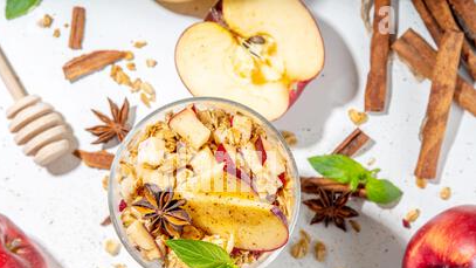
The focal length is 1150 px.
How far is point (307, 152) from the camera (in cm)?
58.2
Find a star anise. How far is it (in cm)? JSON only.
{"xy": [163, 211], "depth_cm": 51.4}
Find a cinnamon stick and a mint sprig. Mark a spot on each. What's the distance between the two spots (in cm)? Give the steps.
Cinnamon stick: at (439, 103), depth ≈ 57.2 cm
Mint sprig: at (356, 177), depth ≈ 57.0 cm
Difference across the image ≈ 5.5 cm
Depth difference = 57.2 - 57.0 = 0.2 cm
Total distance = sqrt(difference across the image^2 + depth difference^2) = sqrt(5.5^2 + 0.2^2) = 5.5 cm
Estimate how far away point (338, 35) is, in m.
0.585
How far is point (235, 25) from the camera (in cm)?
55.2
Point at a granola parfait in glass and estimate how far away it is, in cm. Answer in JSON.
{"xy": [202, 187], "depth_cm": 51.5}
